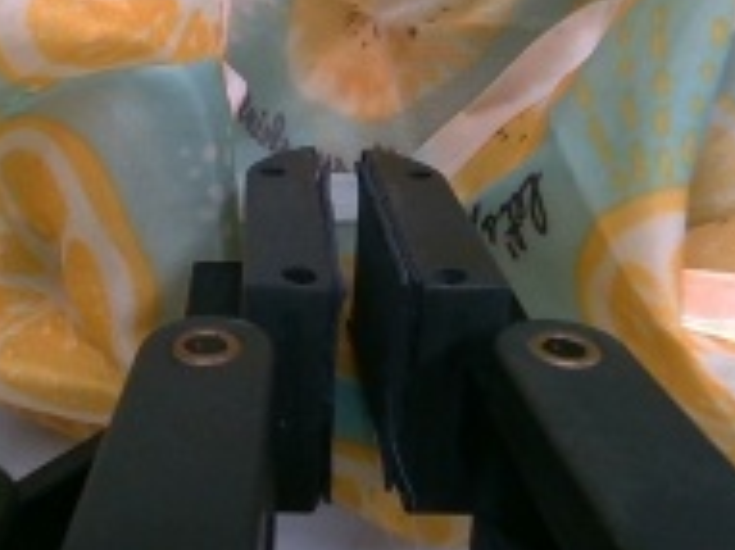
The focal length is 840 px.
Along the camera's viewing axis, the surface at (167, 186) is eight centimetres out.
The distance from the camera to the surface at (9, 375) is eight centimetres.
From the viewpoint of this photo, the surface at (167, 298) is eight centimetres away.
The distance between the lens and the surface at (48, 148) is eight centimetres.
The z-distance from the camera to the surface at (456, 425) is seven centimetres.
